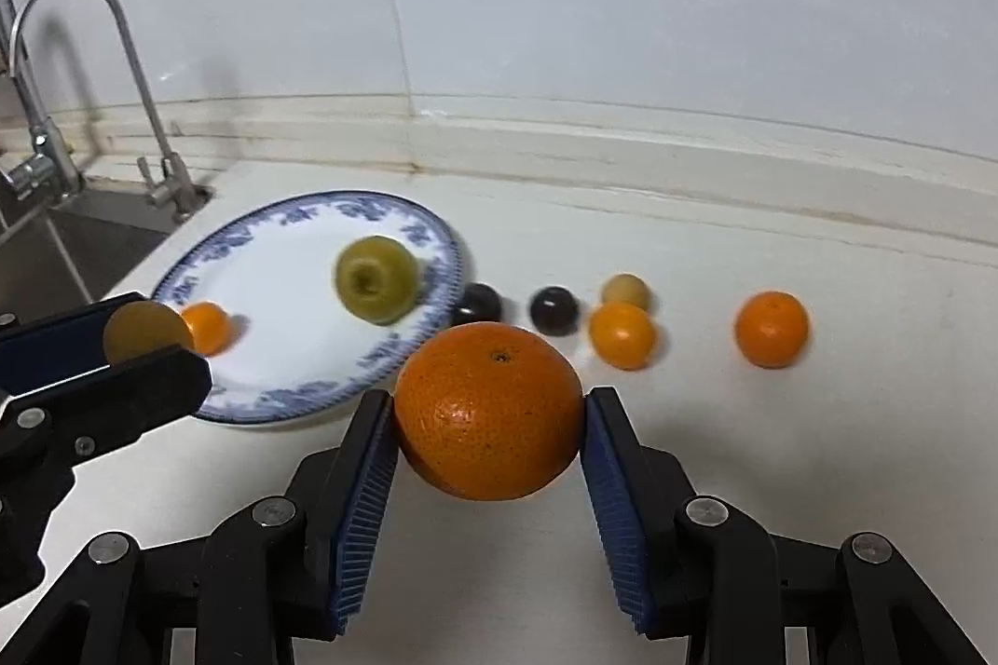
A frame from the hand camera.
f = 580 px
**Which side edge of the image does the yellow-green fruit at column 378, row 274 fail to be nearer to than the faucet at column 171, row 185, left or right?**
Left

**Which object has less sideways clearance from the picture's left border, the large orange at column 487, row 404 or the faucet at column 171, row 185?**
The faucet

**In pixel coordinates where y counts downward from the top row, which of the yellow-green fruit at column 378, row 274 or the large orange at column 487, row 404 has the smaller y value?**
The yellow-green fruit

**If the true camera distance of the large orange at column 487, row 404 were mistakenly recorded as the distance of the faucet at column 171, row 185, would the recorded value for the faucet at column 171, row 185 be too high or too low?**
Too low

